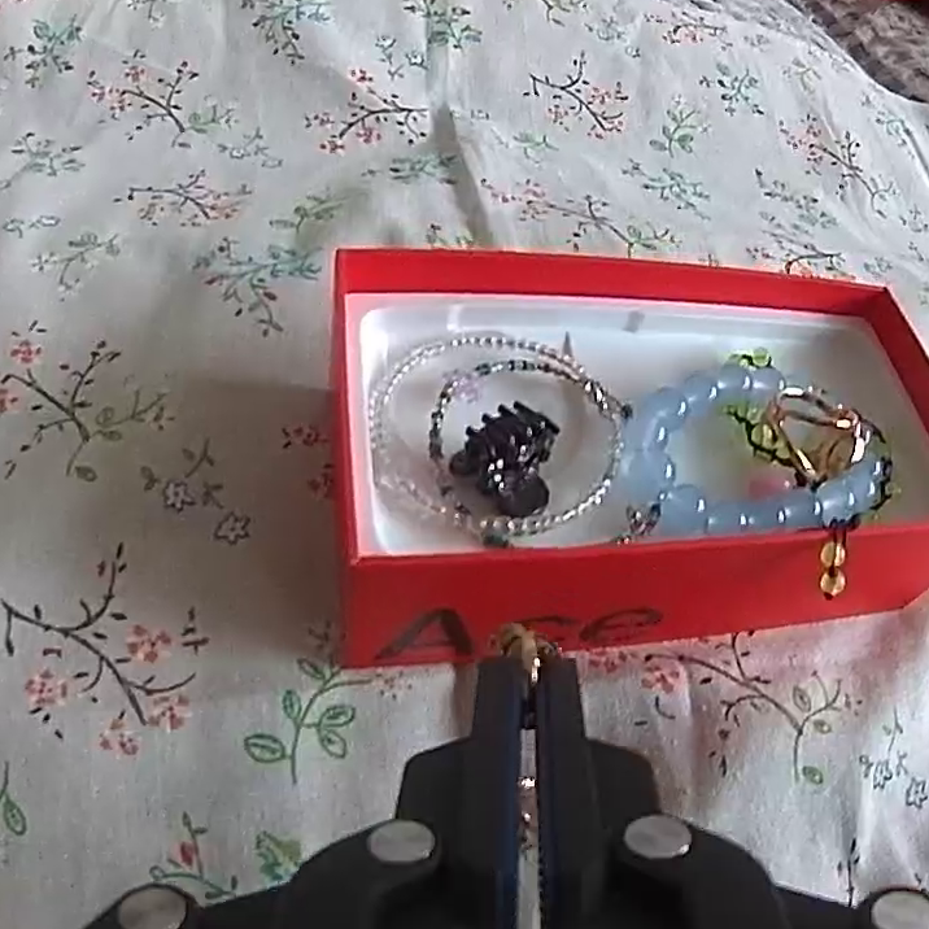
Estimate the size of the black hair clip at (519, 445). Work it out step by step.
Physical size ~ 2.4 cm
Opposite edges: (485, 502), (540, 413)
Size in the image = sqrt((540 - 485)**2 + (502 - 413)**2) = 105 px
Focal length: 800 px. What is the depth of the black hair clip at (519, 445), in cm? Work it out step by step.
Depth = focal length * physical size / size in the image = 800 * 2.4 / 105 = 18.3 cm
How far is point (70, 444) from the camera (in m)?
0.201
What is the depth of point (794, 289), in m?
0.233
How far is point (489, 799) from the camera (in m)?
0.084
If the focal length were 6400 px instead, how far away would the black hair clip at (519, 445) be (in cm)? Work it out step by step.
Depth = focal length * physical size / size in the image = 6400 * 2.4 / 105 = 146.3 cm
